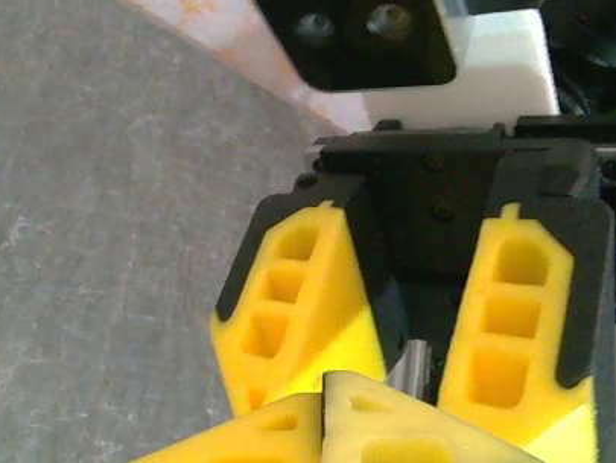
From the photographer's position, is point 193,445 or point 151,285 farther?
point 151,285

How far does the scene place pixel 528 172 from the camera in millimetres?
131

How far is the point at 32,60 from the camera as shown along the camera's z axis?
57.5cm

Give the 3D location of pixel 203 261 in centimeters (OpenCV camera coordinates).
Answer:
(-9.3, 2.6, 53.5)

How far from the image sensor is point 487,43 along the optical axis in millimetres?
140

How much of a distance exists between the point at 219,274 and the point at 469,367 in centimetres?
43.8

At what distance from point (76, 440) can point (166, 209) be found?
217 millimetres

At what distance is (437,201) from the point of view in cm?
15.7

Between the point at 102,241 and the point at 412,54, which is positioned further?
the point at 102,241

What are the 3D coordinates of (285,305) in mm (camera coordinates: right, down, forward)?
(-5, 16, 137)

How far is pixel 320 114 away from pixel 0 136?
40.0 centimetres

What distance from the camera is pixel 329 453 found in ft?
0.231

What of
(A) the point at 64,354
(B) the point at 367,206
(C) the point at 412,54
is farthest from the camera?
(A) the point at 64,354

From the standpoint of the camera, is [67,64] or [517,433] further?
[67,64]

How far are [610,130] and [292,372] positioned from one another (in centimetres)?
9.4

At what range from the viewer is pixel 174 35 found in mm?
714

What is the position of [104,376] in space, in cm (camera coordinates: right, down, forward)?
(-14.3, 10.2, 43.1)

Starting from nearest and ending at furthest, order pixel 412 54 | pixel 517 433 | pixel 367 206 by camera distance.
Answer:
pixel 517 433
pixel 412 54
pixel 367 206

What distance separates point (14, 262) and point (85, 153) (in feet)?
0.438

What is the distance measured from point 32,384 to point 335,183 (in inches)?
12.99

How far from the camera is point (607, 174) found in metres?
0.145

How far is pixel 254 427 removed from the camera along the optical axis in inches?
3.10

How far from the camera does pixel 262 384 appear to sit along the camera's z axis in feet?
0.413
